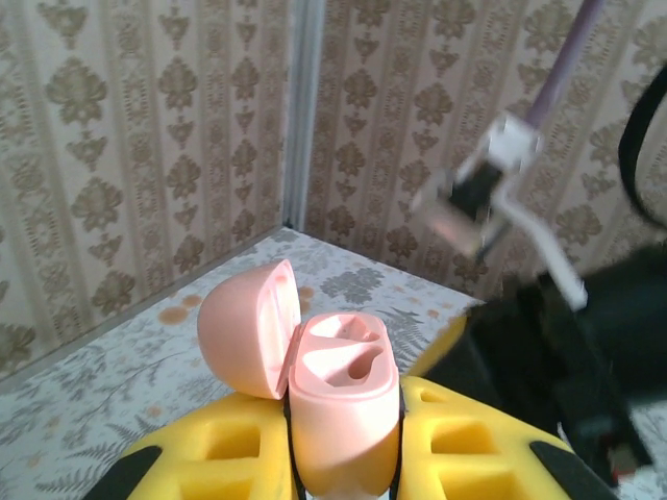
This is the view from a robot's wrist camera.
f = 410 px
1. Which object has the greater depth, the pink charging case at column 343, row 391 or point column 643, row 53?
Point column 643, row 53.
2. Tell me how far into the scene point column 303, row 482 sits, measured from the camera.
The camera is 72 millimeters from point column 303, row 482.
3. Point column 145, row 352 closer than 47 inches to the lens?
Yes.
